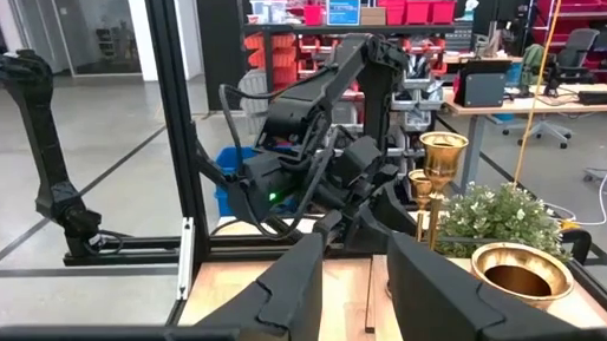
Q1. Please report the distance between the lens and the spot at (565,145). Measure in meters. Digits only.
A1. 3.70

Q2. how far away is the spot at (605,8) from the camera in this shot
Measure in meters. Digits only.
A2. 4.26

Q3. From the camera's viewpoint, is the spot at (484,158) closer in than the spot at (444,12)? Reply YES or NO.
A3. NO.

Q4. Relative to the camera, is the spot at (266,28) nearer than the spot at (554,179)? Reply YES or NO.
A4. YES.

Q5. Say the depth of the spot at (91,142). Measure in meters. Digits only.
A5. 4.26

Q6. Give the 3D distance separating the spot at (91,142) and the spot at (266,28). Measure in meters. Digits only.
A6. 2.72

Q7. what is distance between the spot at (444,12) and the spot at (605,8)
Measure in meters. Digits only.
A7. 3.51

